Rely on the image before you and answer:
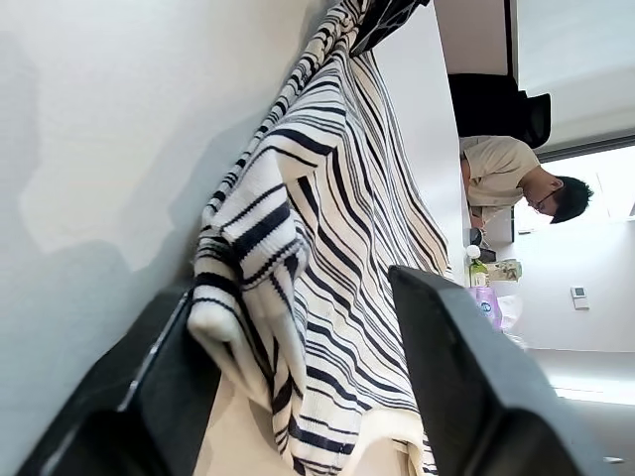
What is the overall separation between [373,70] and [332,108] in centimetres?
10.8

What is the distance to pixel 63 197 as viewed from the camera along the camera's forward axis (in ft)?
0.23

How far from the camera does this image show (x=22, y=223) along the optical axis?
63 millimetres

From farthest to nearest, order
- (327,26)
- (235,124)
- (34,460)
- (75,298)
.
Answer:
(327,26), (235,124), (75,298), (34,460)

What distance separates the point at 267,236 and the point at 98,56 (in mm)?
68

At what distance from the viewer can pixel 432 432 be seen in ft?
0.24

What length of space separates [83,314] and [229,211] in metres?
0.04

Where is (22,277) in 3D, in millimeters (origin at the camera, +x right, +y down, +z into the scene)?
(-62, 4, 63)

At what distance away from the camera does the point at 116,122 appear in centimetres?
8.0

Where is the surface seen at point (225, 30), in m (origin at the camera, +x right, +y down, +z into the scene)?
(-0.035, -0.088, 0.117)

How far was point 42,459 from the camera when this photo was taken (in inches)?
1.87

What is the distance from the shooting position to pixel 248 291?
0.236 feet

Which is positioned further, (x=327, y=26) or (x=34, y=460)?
(x=327, y=26)

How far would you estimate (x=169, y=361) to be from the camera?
62mm

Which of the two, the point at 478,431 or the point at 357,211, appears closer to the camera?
the point at 478,431

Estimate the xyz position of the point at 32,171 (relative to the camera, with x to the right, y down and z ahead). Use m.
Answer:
(-0.062, -0.019, 0.065)

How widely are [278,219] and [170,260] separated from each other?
31mm

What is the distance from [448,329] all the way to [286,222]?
4.3 cm

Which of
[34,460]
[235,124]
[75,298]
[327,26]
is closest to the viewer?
[34,460]

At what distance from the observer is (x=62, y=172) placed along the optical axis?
0.229 feet

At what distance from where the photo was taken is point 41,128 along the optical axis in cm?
6.8

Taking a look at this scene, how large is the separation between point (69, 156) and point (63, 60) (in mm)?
24

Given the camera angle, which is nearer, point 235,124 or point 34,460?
point 34,460
